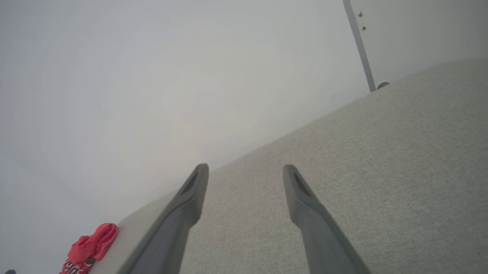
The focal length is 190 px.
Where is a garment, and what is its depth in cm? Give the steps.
Pixel: (90, 247)
Edges: (78, 240), (98, 260)
Size in the image = sqrt((98 - 78)^2 + (260 - 240)^2) = 28 px
Physical size ≈ 7.2 cm
Depth = focal length * physical size / size in the image = 190 * 7.2 / 28 = 48.9 cm
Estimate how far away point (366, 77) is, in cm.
53.1
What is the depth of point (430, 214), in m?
0.170
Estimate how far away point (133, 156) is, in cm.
70.8
